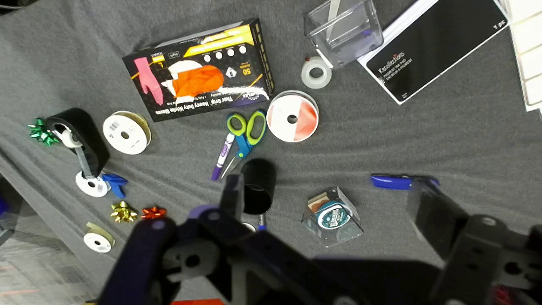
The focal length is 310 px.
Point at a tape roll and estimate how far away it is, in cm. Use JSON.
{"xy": [316, 84], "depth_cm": 57.1}
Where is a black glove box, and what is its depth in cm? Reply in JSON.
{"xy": [194, 76], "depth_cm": 54.8}
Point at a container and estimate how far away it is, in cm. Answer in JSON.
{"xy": [353, 38], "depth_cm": 45.9}
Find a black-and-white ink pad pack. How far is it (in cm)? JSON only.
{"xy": [441, 47], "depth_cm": 50.8}
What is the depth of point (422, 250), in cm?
78.5
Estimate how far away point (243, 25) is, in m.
0.500
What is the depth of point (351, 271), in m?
0.090
